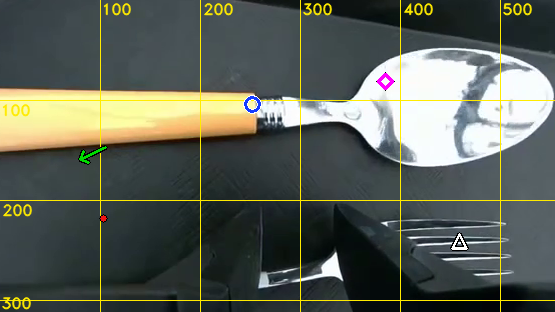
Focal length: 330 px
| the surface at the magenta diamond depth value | 12 cm |
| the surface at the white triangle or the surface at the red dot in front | the surface at the red dot |
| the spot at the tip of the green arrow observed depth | 10 cm |
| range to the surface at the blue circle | 11 cm |
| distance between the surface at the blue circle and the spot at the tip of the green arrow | 6 cm |
